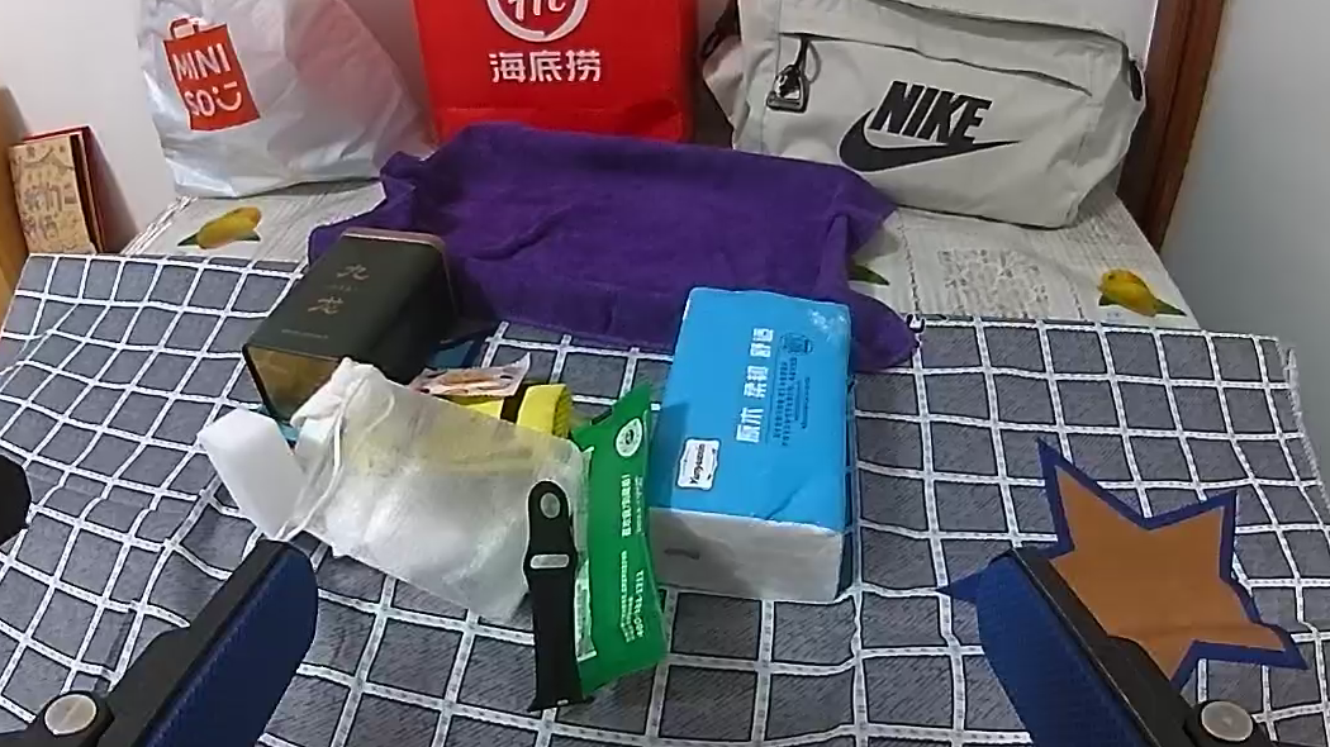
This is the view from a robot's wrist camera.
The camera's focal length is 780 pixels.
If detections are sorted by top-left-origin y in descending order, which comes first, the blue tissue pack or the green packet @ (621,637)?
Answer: The green packet
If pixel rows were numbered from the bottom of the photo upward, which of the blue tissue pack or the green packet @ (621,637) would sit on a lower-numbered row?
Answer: The green packet
